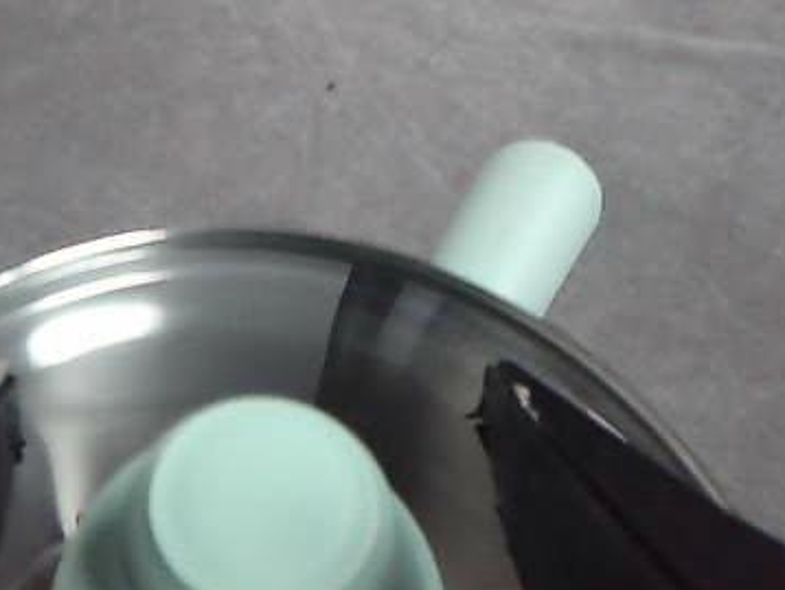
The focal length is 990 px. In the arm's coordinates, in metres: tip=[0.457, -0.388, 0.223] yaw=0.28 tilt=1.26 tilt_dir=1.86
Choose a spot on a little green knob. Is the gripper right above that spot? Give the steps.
Little green knob: pixel (264, 516)
Going straight down, the gripper lands at: (261, 398)
Offset right in the picture ≈ 0.000 m
Offset up in the picture ≈ -0.017 m
Picture right, in the arm's axes = (cos(yaw), sin(yaw)) = (cos(0.28), sin(0.28)) = (0.961, 0.276)
Picture up, in the arm's axes = (-sin(yaw), cos(yaw)) = (-0.276, 0.961)
Move = offset right · picture right + offset up · picture up = 0.000 · (0.961, 0.276) + (-0.017) · (-0.276, 0.961) = (0.005, -0.016) m
Goal = tip + move = (0.457, -0.388) + (0.005, -0.016) = (0.462, -0.404) m
Distance to move = √(0.005² + (-0.016)²) = 0.017 m
Lined up (within 0.02 m)? 0.017 < 0.02, so yes
